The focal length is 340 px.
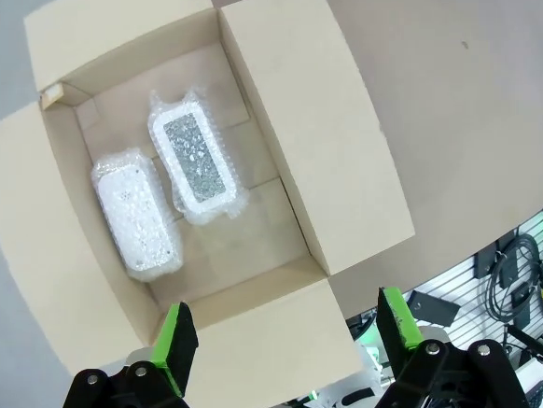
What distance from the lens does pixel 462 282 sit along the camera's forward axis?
0.703 m

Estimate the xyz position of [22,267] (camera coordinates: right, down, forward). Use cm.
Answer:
(-31.1, 7.9, 33.6)

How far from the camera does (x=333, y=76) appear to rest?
0.365 m

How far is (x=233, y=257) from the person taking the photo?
490 mm

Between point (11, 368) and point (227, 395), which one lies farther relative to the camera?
point (11, 368)

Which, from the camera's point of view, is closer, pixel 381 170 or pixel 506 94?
pixel 381 170

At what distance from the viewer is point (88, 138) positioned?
17.43 inches

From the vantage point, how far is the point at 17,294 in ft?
1.593

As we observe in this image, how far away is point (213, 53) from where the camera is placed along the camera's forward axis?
44.6cm

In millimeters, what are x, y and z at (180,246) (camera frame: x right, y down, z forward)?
(-126, 59, 454)

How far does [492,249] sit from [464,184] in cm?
30.2

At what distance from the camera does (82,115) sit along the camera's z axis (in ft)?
1.433

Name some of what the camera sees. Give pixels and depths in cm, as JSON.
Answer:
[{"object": "open cardboard box", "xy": [279, 148], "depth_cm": 38.6}]

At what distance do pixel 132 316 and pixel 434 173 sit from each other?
50.0 centimetres

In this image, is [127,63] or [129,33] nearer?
[129,33]

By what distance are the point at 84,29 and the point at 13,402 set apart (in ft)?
2.682

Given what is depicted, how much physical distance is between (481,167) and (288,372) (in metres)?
0.464

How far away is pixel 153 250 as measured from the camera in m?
0.422
